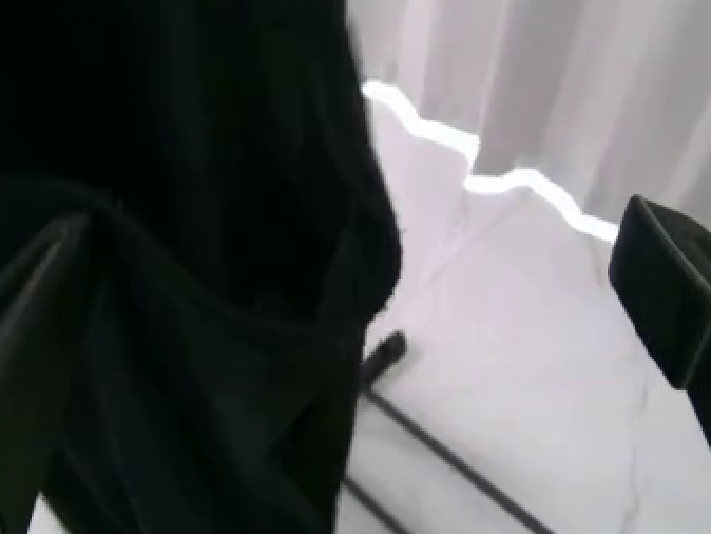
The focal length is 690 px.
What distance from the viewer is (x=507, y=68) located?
4.390ft

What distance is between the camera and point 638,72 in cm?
119.0

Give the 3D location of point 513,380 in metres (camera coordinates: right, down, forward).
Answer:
(0.275, 0.198, 1.237)

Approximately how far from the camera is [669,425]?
1.197 m

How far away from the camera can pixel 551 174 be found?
1.473 metres

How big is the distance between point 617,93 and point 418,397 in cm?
64.6

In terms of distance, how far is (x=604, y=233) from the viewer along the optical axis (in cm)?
142.5

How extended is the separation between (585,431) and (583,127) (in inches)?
22.43

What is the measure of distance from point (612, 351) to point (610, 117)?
0.429 metres

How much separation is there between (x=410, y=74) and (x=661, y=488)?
984 mm

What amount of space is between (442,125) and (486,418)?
0.705 m

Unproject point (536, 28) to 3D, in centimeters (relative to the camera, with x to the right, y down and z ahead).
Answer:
(33.0, -43.7, 125.6)

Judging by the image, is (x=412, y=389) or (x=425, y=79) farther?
(x=425, y=79)

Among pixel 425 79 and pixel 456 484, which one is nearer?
pixel 456 484

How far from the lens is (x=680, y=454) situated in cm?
116.6

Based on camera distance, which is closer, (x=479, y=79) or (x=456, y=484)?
(x=456, y=484)

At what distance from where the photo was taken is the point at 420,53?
150.9cm

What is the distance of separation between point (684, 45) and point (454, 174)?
0.541 meters

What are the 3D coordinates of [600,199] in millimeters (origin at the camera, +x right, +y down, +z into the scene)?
(489, -138, 1409)

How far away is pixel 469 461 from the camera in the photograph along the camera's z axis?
3.750ft

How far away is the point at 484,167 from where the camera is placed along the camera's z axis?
1.511m
